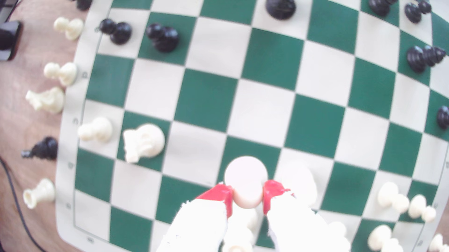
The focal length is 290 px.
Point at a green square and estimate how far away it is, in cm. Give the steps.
Pixel: (275, 49)
Opposite edges: (246, 53), (299, 65)
Apparent span = √((299 − 246)² + (65 − 53)²) = 54 px
Actual span ≈ 3.6 cm
Distance from the camera = focal length × actual span ÷ apparent span = 290 × 3.6 ÷ 54 = 19.3 cm
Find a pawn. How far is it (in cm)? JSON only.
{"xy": [162, 34], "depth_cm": 16.6}
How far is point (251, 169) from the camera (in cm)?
12.1
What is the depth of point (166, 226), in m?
0.198
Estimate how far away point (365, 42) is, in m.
0.181
